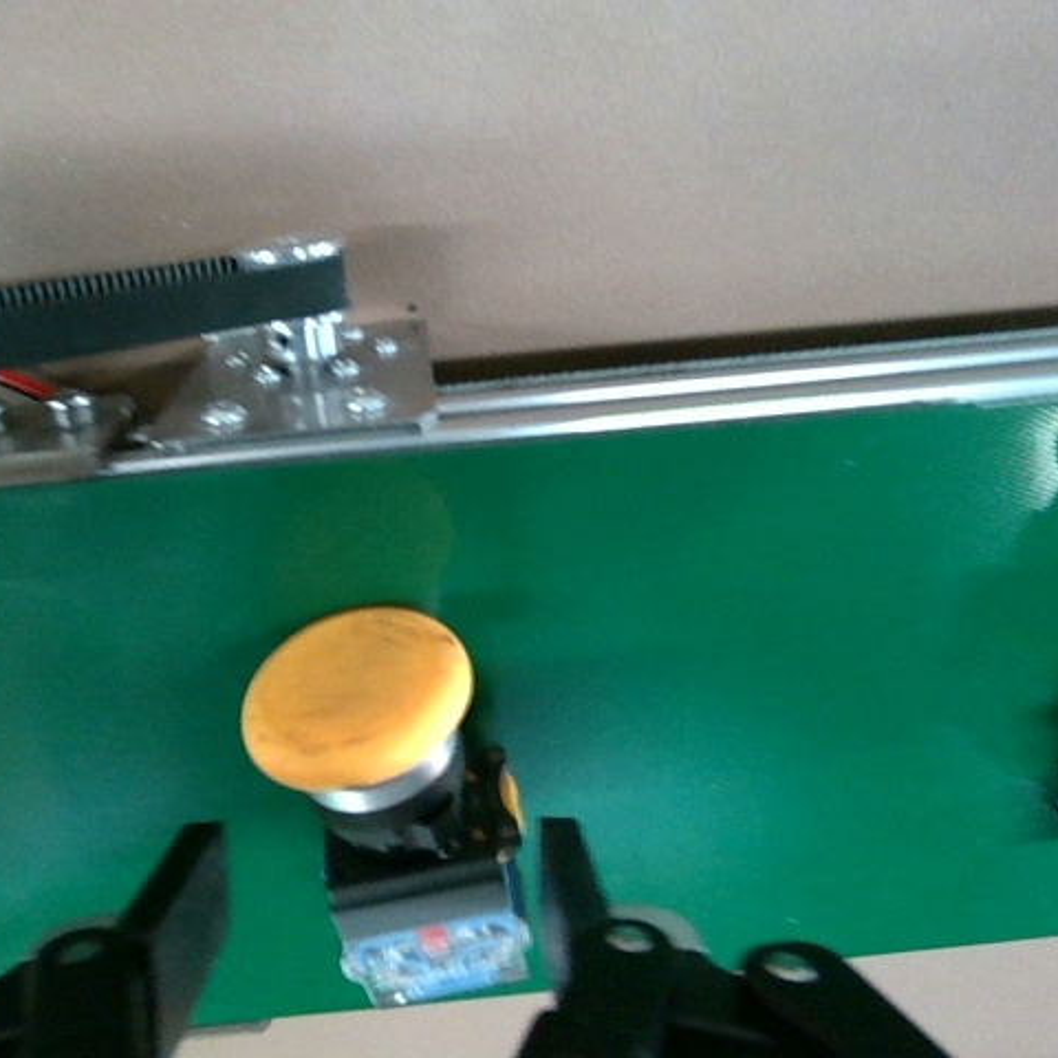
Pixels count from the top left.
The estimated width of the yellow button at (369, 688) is 4 cm.
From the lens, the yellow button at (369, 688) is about 15 cm away.
